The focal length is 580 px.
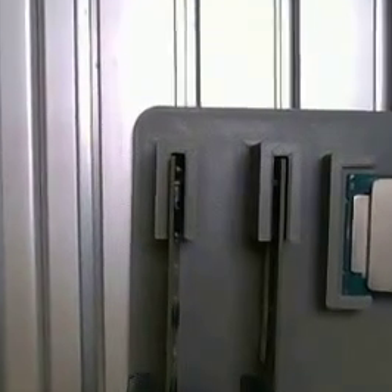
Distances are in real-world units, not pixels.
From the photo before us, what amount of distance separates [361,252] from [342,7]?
99mm

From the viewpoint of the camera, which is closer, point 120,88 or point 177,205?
point 177,205

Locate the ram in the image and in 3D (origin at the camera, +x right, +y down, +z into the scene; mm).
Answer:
(173, 295), at (-9, 38, 219)

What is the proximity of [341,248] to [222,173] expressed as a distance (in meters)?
0.05

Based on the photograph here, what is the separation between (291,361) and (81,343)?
0.08 metres

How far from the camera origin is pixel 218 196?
22.8 cm

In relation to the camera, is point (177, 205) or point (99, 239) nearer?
point (177, 205)

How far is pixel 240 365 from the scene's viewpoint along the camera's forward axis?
227 mm

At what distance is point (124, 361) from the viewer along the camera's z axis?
0.23 metres

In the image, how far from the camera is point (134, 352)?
22.8 centimetres

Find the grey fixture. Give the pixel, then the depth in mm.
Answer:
(244,146), 230 mm

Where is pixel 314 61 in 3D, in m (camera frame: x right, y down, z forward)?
(0.047, -0.054, 0.239)

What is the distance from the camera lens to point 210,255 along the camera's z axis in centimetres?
22.7

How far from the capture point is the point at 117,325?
0.23m

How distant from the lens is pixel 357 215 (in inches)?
8.60

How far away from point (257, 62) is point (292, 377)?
0.414 ft

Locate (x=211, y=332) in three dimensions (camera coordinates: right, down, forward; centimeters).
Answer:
(0.6, 5.4, 22.7)

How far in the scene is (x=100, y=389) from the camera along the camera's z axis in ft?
0.76

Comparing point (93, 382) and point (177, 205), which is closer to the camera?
point (177, 205)
